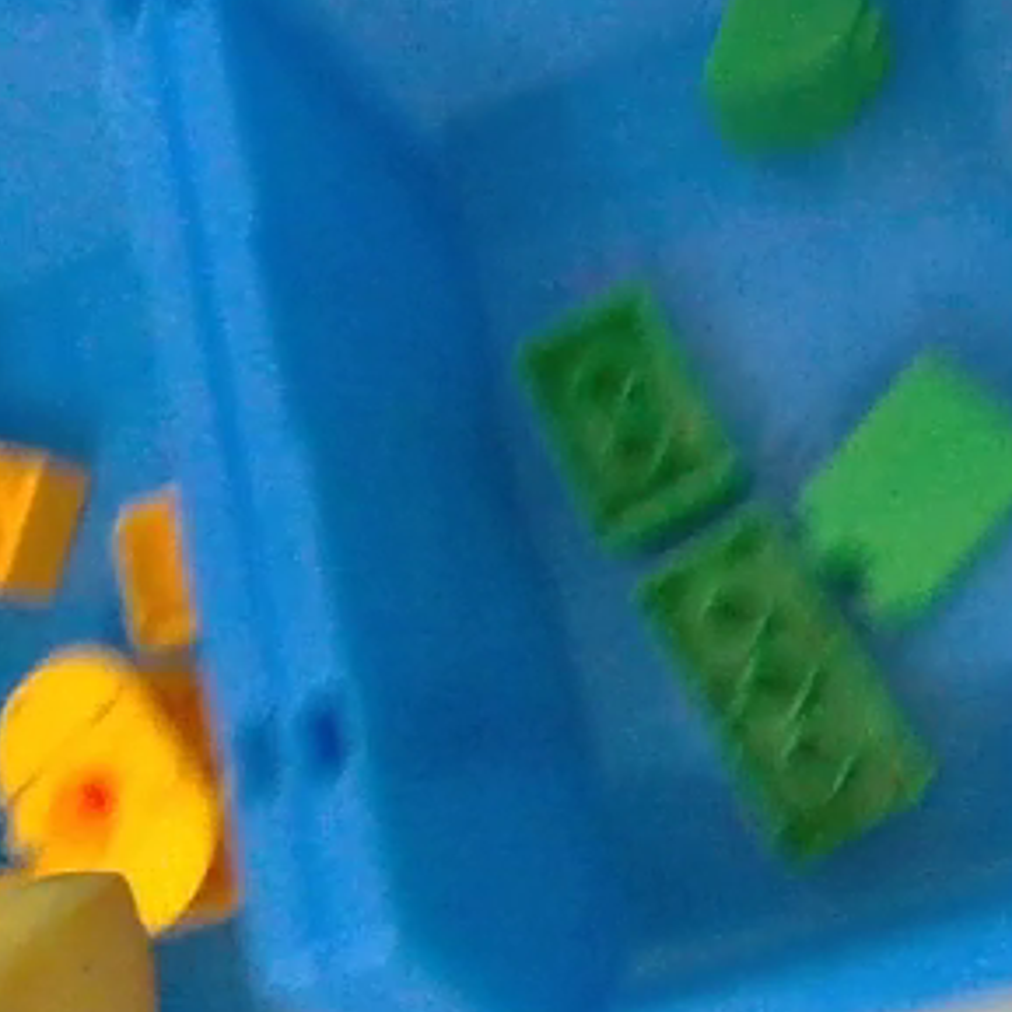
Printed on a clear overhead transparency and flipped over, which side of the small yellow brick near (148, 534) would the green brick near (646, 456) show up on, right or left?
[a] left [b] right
a
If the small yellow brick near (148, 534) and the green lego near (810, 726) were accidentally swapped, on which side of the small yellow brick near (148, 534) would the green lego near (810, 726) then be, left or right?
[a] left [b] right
a
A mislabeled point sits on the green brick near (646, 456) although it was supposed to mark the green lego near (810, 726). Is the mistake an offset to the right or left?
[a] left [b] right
a
